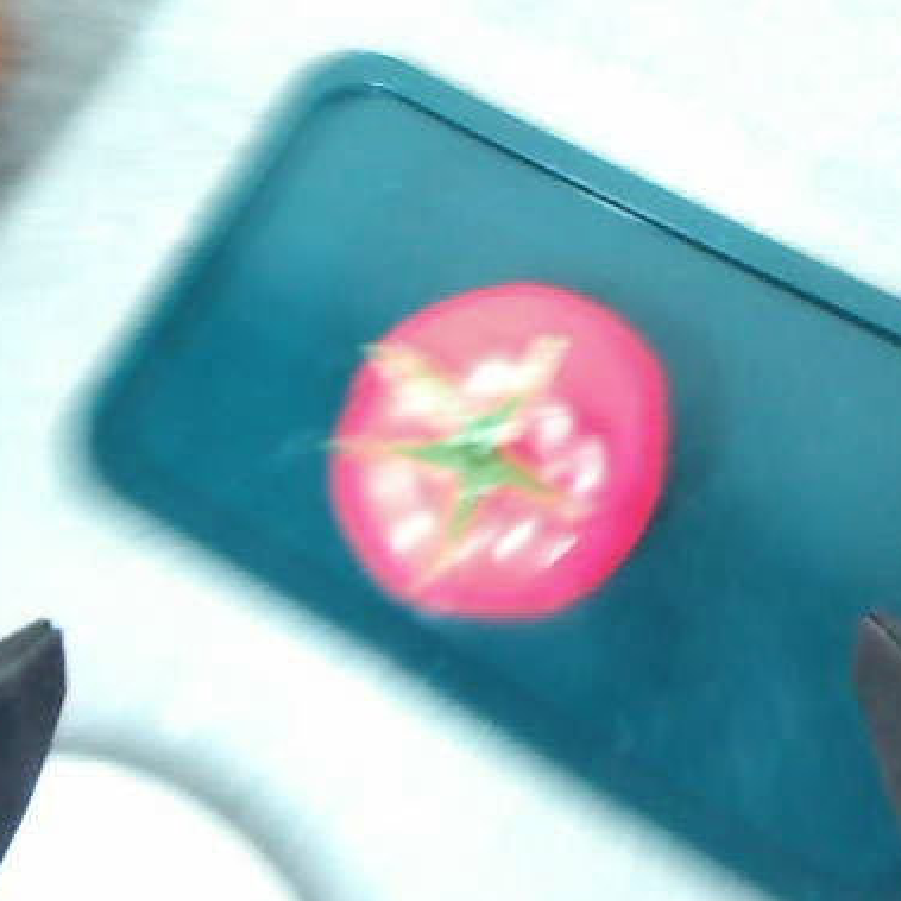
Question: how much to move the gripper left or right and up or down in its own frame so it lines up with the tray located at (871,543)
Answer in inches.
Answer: 4 inches right, 3 inches down

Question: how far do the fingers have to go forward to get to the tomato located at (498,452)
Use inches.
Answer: Approximately 4 inches

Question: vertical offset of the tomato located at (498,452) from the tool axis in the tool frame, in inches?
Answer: 1 inch down

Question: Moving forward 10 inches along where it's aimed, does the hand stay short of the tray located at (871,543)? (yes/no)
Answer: No

